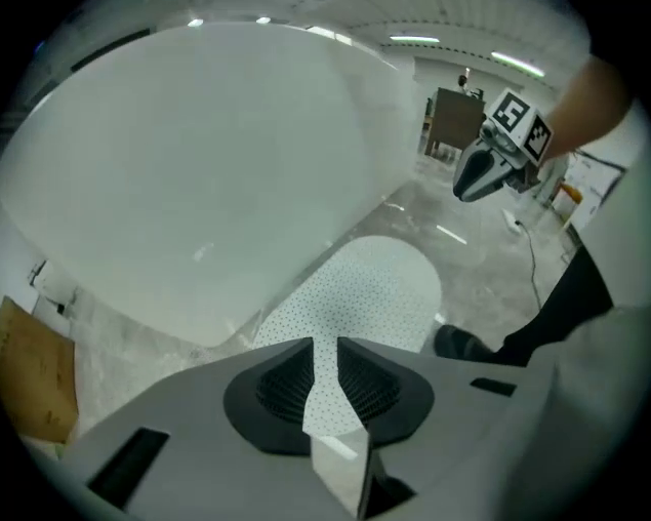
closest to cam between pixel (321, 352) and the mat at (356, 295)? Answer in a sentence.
Between the mat at (356, 295) and pixel (321, 352), the nearer to the camera turns out to be pixel (321, 352).
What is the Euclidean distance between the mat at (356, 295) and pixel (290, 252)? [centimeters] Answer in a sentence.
The estimated distance from pixel (290, 252) to the mat at (356, 295) is 22.6 cm.
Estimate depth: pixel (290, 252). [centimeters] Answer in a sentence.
The distance between the lens and pixel (290, 252) is 41.2 cm.
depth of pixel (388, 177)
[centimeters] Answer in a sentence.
The camera is separated from pixel (388, 177) by 64.5 cm.
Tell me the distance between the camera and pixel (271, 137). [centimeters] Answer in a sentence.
The camera's distance to pixel (271, 137) comes out to 20.6 cm.
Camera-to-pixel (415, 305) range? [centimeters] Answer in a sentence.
In this image, the depth of pixel (415, 305) is roughly 41.5 cm.
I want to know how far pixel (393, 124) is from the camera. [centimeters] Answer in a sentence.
Along the camera's viewing axis, pixel (393, 124) is 43.8 cm out.
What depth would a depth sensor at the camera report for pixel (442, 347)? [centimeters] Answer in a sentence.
The distance from the camera to pixel (442, 347) is 31.5 cm.
